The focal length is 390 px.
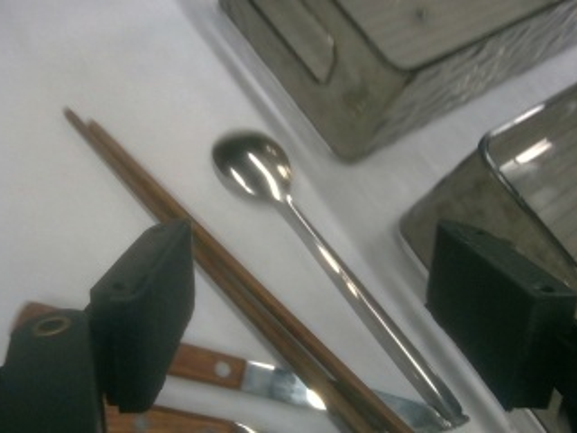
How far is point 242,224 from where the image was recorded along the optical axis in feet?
0.670

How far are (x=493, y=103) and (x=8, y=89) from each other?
299 millimetres

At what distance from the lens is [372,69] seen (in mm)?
169

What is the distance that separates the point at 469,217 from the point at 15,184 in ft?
0.704

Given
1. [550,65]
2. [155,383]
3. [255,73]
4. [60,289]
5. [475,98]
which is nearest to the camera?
[155,383]

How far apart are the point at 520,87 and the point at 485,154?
0.565ft

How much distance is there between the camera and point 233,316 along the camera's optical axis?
18.5 centimetres

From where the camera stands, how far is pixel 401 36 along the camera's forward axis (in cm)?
27.7

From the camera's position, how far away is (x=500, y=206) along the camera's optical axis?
5.85 inches

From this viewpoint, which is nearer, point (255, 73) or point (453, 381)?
point (453, 381)

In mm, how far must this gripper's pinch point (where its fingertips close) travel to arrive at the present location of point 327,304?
92

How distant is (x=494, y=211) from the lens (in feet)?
0.499

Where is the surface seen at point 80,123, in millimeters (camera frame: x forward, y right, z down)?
(209, -114, -51)

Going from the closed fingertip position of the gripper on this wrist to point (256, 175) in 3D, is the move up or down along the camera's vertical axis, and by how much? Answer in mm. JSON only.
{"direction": "up", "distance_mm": 29}

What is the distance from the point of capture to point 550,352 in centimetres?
7.0

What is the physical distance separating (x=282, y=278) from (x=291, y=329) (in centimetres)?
2.5

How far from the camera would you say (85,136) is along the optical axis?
0.207 m

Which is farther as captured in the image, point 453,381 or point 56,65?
point 56,65

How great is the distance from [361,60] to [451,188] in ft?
0.221

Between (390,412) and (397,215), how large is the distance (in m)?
0.101

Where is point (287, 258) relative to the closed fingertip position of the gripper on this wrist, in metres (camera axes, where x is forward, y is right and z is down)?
(0.088, -0.006, 0.015)

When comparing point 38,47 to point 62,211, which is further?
point 38,47

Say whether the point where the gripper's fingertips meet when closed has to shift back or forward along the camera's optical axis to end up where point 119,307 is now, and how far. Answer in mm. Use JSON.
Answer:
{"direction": "back", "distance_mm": 49}

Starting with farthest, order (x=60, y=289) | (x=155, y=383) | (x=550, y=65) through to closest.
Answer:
(x=550, y=65)
(x=60, y=289)
(x=155, y=383)

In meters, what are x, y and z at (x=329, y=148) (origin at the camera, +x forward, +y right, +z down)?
(0.232, 0.024, -0.040)

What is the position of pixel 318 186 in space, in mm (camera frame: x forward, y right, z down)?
(221, 16, -17)

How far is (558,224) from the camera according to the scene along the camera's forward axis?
9.29 inches
